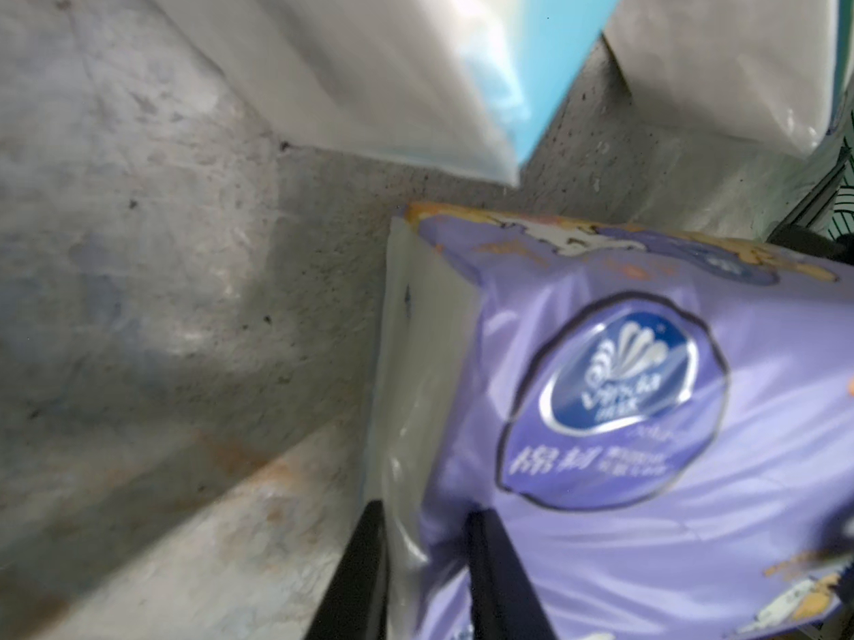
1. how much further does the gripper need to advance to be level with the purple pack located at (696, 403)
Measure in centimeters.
Approx. 0.8 centimeters.
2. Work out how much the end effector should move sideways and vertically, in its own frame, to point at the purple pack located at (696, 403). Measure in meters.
Right by 0.056 meters, up by 0.021 meters.
